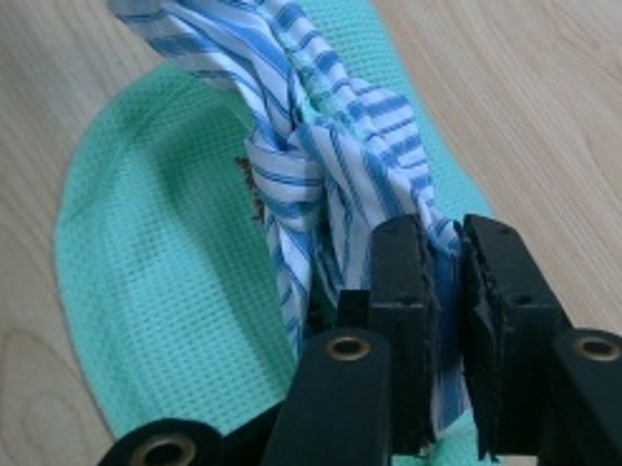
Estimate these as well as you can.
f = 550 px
Prompt: In this picture, how far from the camera is the striped cloth seen at [295, 139]? A rough figure will do.
Response: 11 centimeters

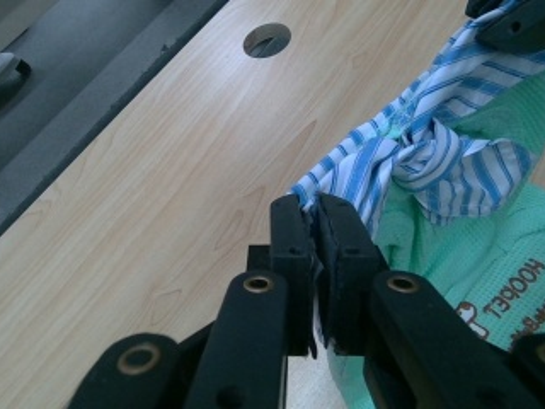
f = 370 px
Prompt: In this picture, how far from the camera is the spot at pixel [230, 103]? A rough figure will do.
Response: 34 centimeters

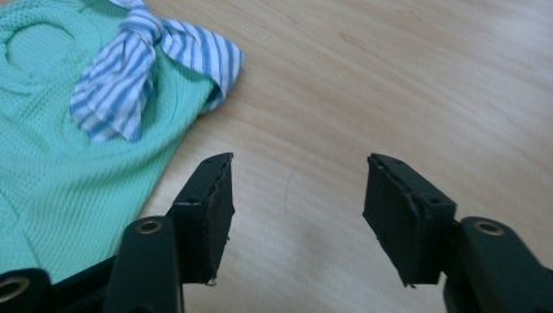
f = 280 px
Prompt: In this picture, how far from the camera is the shirt seen at [59, 150]? A rough figure will do.
Response: 15 centimeters

